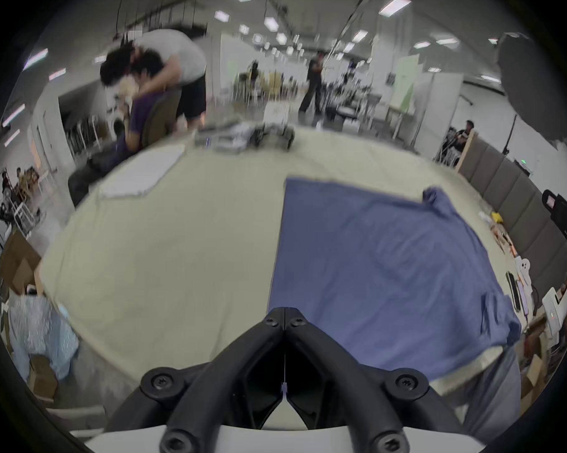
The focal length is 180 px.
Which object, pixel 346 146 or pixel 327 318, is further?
pixel 346 146

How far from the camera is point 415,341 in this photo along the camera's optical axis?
0.597 feet

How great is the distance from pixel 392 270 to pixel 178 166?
2.083 feet

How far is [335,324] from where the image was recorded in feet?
0.68

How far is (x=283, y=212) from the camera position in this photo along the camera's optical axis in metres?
0.35

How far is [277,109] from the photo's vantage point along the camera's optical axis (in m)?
0.60

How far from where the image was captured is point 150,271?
0.23 m

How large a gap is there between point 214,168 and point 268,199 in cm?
22.5

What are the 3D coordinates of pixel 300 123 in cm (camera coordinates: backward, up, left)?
(-298.7, 195.0, -31.5)

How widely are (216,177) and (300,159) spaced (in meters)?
0.28

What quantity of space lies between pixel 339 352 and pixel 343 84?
13.946ft

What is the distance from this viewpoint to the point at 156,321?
17.7 cm

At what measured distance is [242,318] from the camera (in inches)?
8.00

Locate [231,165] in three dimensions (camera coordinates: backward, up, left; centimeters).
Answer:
(-49.9, 18.5, 15.8)

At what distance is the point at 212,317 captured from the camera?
0.20 metres

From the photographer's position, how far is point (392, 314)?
21.6cm

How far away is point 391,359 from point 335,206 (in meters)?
0.32

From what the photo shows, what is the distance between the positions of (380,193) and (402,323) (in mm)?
364

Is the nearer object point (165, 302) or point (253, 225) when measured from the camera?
point (165, 302)

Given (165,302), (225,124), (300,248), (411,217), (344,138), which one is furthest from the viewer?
(344,138)

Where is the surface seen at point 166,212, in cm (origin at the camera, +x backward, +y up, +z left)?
(-33.0, 3.3, 25.3)

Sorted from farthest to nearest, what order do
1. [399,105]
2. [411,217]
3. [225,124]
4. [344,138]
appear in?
[399,105] → [344,138] → [225,124] → [411,217]

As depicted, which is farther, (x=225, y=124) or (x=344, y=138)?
(x=344, y=138)
